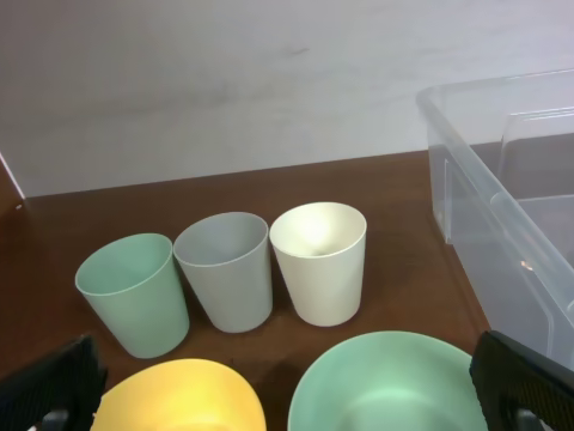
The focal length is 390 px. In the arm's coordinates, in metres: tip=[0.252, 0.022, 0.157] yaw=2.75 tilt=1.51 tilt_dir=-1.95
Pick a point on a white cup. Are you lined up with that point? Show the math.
White cup: pixel (318, 231)
Where the gripper would land, going straight down: below the picture
Offset right in the picture ≈ 0.007 m
Offset up in the picture ≈ 0.228 m
Picture right, in the arm's axes = (cos(yaw), sin(yaw)) = (cos(2.75), sin(2.75)) = (-0.924, 0.382)
Picture up, in the arm's axes = (-sin(yaw), cos(yaw)) = (-0.382, -0.924)
Move = offset right × picture right + offset up × picture up = 0.007 × (-0.924, 0.382) + 0.228 × (-0.382, -0.924) = (-0.094, -0.208) m
New position = tip + move = (0.252, 0.022) + (-0.094, -0.208) = (0.158, -0.186) m
Length of the move = √((-0.094)² + (-0.208)²) = 0.228 m
Lined up (within 0.02 m)? 0.228 ≥ 0.02, so no
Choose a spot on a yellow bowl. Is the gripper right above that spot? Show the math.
Yellow bowl: pixel (188, 395)
Where the gripper would land, going straight down: below the picture
Offset right in the picture ≈ -0.092 m
Offset up in the picture ≈ 0.099 m
Picture right, in the arm's axes = (cos(yaw), sin(yaw)) = (cos(2.75), sin(2.75)) = (-0.924, 0.382)
Picture up, in the arm's axes = (-sin(yaw), cos(yaw)) = (-0.382, -0.924)
Move = offset right × picture right + offset up × picture up = -0.092 × (-0.924, 0.382) + 0.099 × (-0.382, -0.924) = (0.047, -0.127) m
New position = tip + move = (0.252, 0.022) + (0.047, -0.127) = (0.299, -0.105) m
Length of the move = √(0.047² + (-0.127)²) = 0.135 m
Lined up (within 0.02 m)? 0.135 ≥ 0.02, so no
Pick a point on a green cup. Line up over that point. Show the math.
Green cup: pixel (153, 315)
Where the gripper would land, going straight down: below the picture
Offset right in the picture ≈ -0.124 m
Offset up in the picture ≈ 0.152 m
Picture right, in the arm's axes = (cos(yaw), sin(yaw)) = (cos(2.75), sin(2.75)) = (-0.924, 0.382)
Picture up, in the arm's axes = (-sin(yaw), cos(yaw)) = (-0.382, -0.924)
Move = offset right × picture right + offset up × picture up = -0.124 × (-0.924, 0.382) + 0.152 × (-0.382, -0.924) = (0.057, -0.188) m
New position = tip + move = (0.252, 0.022) + (0.057, -0.188) = (0.309, -0.166) m
Length of the move = √(0.057² + (-0.188)²) = 0.196 m
Lined up already (within 0.02 m)? 0.196 ≥ 0.02, so no
